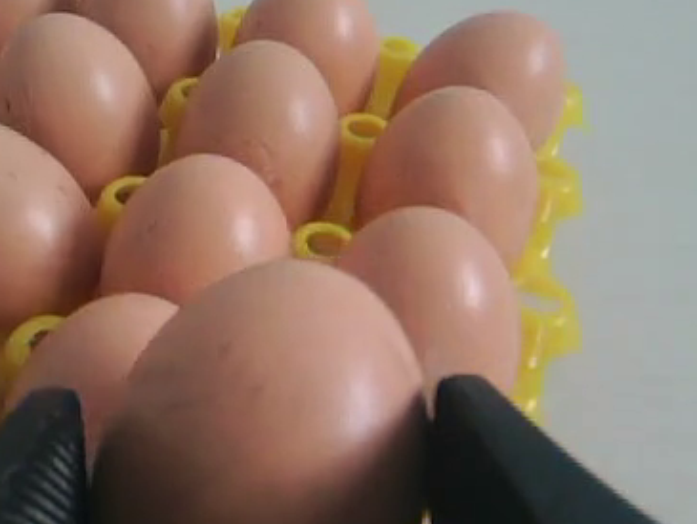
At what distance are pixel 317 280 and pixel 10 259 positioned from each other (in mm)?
92

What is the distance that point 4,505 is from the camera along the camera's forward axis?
8.7 centimetres

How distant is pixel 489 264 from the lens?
0.189 metres

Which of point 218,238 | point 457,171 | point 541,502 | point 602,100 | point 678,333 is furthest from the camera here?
point 602,100

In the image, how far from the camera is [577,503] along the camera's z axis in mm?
90

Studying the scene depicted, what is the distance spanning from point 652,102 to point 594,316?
4.69 inches

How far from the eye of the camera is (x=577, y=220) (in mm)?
309

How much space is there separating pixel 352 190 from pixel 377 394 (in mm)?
131

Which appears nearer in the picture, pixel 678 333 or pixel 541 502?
pixel 541 502

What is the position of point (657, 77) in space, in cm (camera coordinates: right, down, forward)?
(11.8, -7.1, 37.5)

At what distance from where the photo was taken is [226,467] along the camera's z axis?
107 mm

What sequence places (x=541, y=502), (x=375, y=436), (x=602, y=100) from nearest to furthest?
(x=541, y=502)
(x=375, y=436)
(x=602, y=100)

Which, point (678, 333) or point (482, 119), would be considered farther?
point (678, 333)

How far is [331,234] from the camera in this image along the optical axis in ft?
0.722

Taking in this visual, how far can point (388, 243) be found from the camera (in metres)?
0.189

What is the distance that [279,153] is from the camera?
0.222 meters

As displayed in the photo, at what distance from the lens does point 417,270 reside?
185 mm

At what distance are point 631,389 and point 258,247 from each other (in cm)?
12.1

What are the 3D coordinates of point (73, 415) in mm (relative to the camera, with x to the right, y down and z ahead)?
(-32, 18, 109)

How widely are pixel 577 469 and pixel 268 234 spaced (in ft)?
0.357

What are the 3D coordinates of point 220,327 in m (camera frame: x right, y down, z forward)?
(-0.016, 0.008, 0.116)

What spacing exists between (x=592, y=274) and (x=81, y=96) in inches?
6.29

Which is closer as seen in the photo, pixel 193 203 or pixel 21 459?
pixel 21 459
